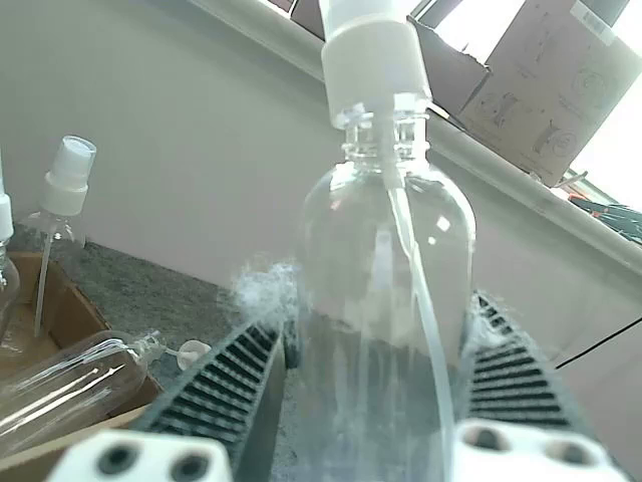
Input: depth of the point at (123, 153)
(in cm)
Output: around 41.6cm
Input: What's the z-distance of the bottle at (386, 261) from the camera (cm)?
Output: around 10.4cm
Input: Depth estimate for the point at (546, 245), please. (in cm)
Output: around 56.7cm
Input: Now determine: the point at (132, 387) or the point at (16, 320), which is farther from the camera?
Output: the point at (16, 320)
Input: From this vantage point, how far off is the point at (400, 167) (cm)?
Output: around 10.4cm
Input: Check whether the distance from the camera to the point at (154, 430) is below 4.9cm. (yes/no)
Output: no
